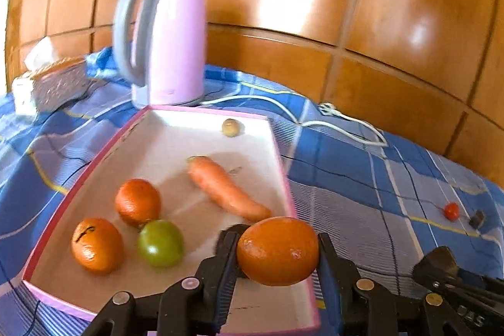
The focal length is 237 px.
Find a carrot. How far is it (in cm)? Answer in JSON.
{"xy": [227, 188], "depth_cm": 20.5}
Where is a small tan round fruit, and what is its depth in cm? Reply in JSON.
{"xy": [231, 128], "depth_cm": 32.2}
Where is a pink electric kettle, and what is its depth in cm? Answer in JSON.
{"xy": [163, 41], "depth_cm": 29.9}
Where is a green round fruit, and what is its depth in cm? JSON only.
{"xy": [160, 244], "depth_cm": 13.5}
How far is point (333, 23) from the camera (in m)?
0.44
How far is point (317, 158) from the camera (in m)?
0.35
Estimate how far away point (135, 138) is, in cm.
26.3
